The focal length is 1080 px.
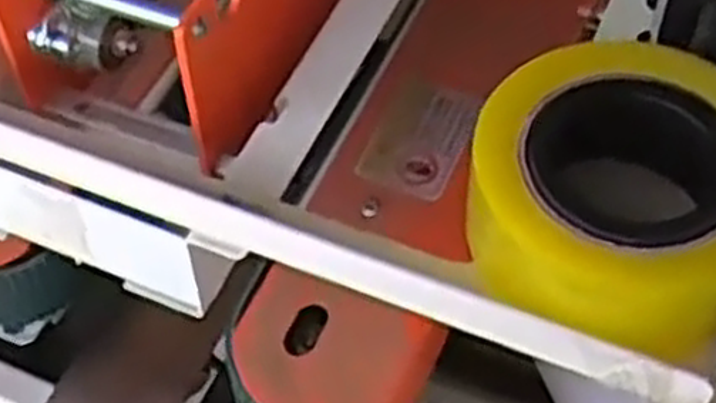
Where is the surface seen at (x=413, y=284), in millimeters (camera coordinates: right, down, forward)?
(20, 30, 397)

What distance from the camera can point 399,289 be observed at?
40.1 cm

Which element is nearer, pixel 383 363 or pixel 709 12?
pixel 709 12

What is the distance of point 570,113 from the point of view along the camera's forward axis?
46.4 centimetres

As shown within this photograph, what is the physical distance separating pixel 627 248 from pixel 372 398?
0.698 ft

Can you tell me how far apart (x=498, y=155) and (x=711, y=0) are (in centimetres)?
11.4

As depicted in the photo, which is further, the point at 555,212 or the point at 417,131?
the point at 417,131

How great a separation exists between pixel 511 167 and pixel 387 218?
210mm

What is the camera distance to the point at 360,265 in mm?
403

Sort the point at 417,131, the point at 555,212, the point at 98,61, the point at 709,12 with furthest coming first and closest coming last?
the point at 417,131 > the point at 98,61 > the point at 709,12 > the point at 555,212

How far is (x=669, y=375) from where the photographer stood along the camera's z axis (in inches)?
14.34

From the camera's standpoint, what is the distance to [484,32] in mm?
689

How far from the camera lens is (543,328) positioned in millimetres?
379

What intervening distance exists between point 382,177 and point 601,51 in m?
0.212

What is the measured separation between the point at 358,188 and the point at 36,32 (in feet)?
0.687

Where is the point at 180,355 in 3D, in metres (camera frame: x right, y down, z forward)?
(-0.123, 0.106, 0.743)

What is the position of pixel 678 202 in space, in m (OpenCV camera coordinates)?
(0.128, 0.001, 0.439)

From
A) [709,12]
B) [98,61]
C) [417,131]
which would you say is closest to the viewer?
[709,12]

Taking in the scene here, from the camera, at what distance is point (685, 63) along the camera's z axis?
0.417 metres

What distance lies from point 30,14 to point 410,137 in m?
0.241

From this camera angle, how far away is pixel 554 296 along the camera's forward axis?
14.83 inches

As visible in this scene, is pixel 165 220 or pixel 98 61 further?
pixel 98 61

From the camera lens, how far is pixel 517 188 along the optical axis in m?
0.378
